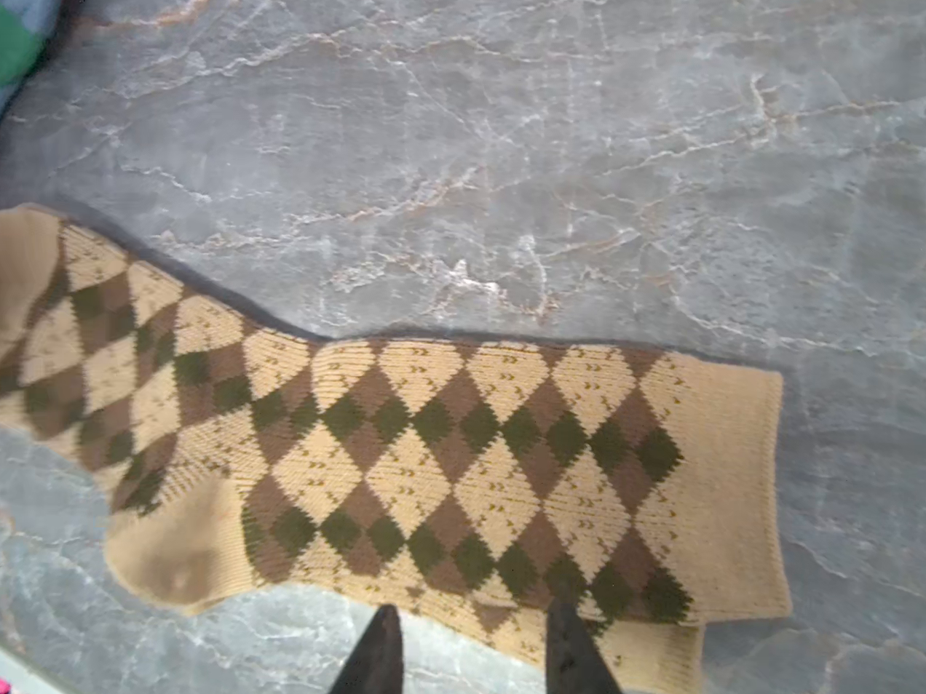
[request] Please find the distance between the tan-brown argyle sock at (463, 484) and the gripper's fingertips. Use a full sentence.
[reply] The distance separating the tan-brown argyle sock at (463, 484) from the fingertips is 2.8 inches.
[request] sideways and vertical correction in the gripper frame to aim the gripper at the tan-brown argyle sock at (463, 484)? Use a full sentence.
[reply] To center the tan-brown argyle sock at (463, 484) on the tool axis, the gripper moves 0.1 inches to the left and 0.8 inches down.
